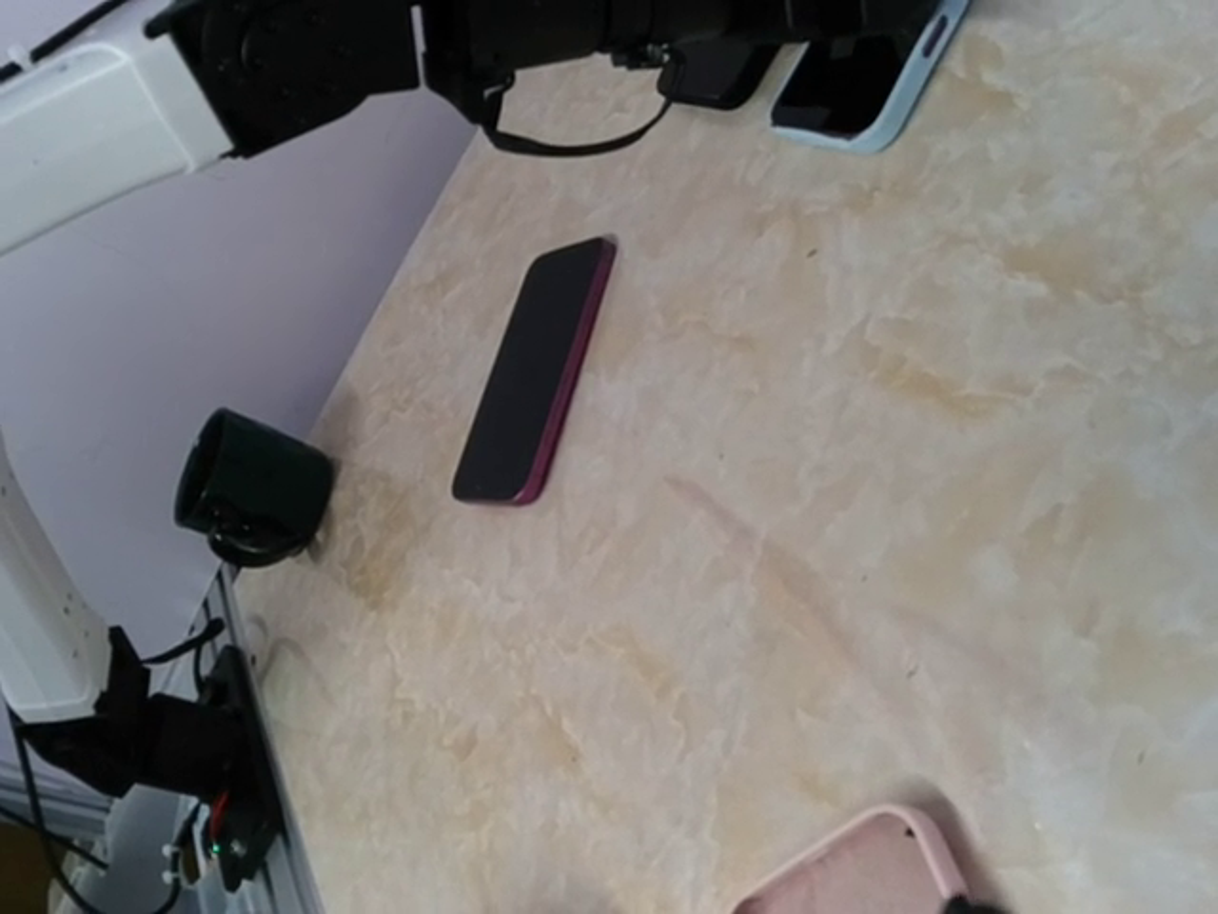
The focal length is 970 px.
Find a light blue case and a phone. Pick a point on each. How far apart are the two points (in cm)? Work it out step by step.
Light blue case: pixel (882, 134), depth ≈ 35.7 cm
Phone: pixel (530, 389), depth ≈ 48.8 cm
Offset in the image plane ≈ 17.0 cm
Depth offset = 48.8 - 35.7 = 13.1 cm
Distance = √(offset in the image plane² + depth offset²) = √(17.0² + 13.1²) = 21.5 cm
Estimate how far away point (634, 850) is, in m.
0.33
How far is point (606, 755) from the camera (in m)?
0.36
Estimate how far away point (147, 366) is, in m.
0.71
